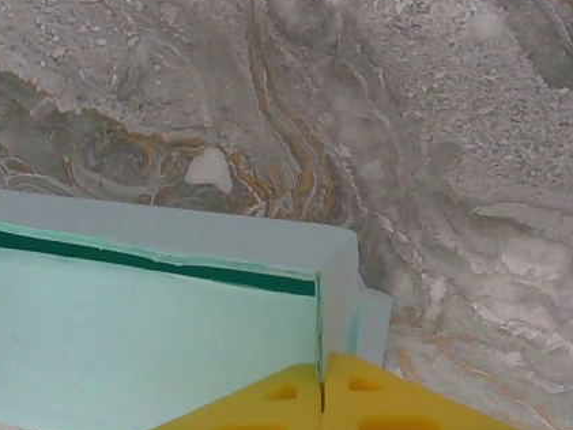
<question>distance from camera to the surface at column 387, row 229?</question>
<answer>8.2 in</answer>
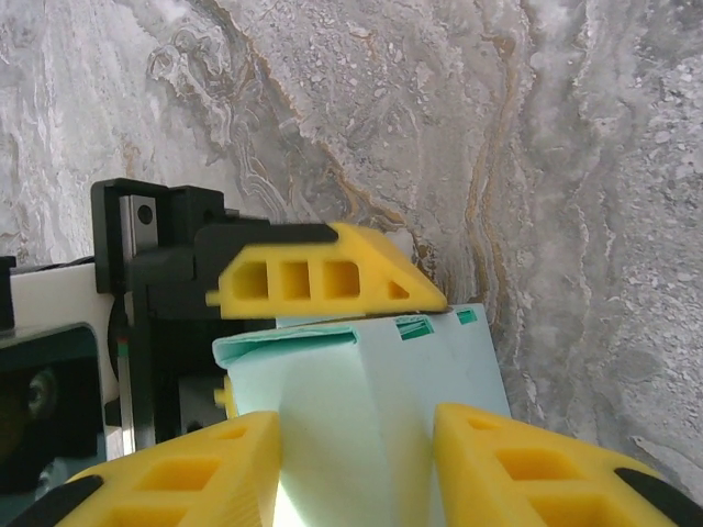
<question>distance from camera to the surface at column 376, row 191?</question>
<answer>7.7 in</answer>
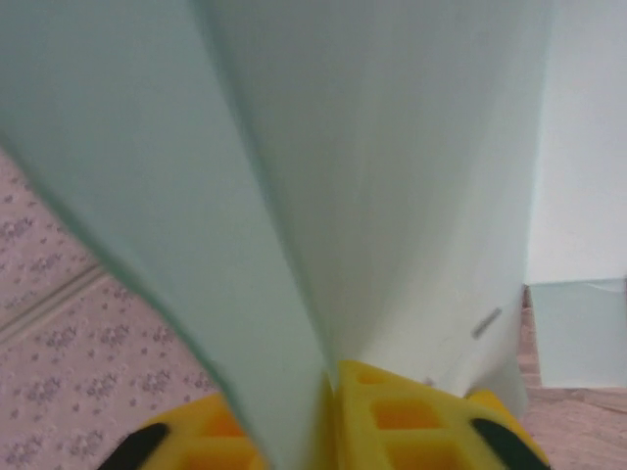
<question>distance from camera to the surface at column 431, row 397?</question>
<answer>2.8 in</answer>
